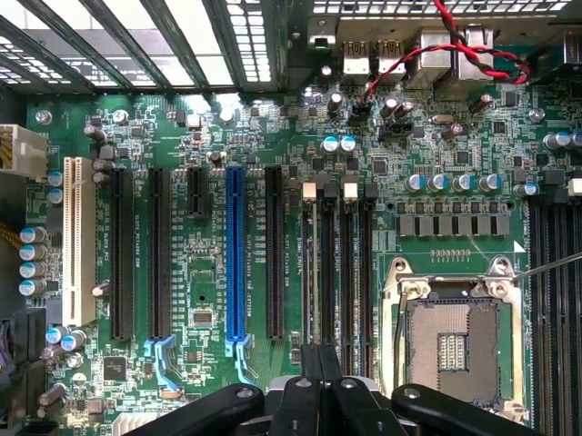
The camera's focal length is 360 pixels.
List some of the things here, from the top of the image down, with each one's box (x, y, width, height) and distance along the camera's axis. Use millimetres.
- silver cylindrical capacitor: [468, 94, 26, 20]; 184 mm
- silver cylindrical capacitor: [380, 98, 18, 20]; 184 mm
- silver cylindrical capacitor: [394, 101, 20, 17]; 184 mm
- silver cylindrical capacitor: [441, 123, 23, 18]; 189 mm
- silver cylindrical capacitor: [543, 132, 28, 18]; 189 mm
- white PCI slot: [62, 157, 34, 169]; 179 mm
- black PCIe slot: [265, 166, 20, 174]; 191 mm
- blue PCIe slot: [226, 166, 20, 176]; 189 mm
- black PCIe slot: [148, 168, 23, 172]; 185 mm
- black RAM slot: [186, 168, 23, 51]; 189 mm
- black PCIe slot: [109, 169, 26, 172]; 188 mm
- silver cylindrical capacitor: [451, 174, 21, 19]; 188 mm
- silver cylindrical capacitor: [404, 174, 20, 19]; 188 mm
- silver cylindrical capacitor: [426, 174, 21, 18]; 188 mm
- silver cylindrical capacitor: [478, 174, 23, 18]; 188 mm
- silver cylindrical capacitor: [20, 226, 28, 17]; 185 mm
- silver cylindrical capacitor: [19, 244, 28, 17]; 184 mm
- silver cylindrical capacitor: [19, 262, 29, 17]; 184 mm
- silver cylindrical capacitor: [61, 330, 25, 22]; 184 mm
- silver cylindrical capacitor: [38, 383, 28, 24]; 186 mm

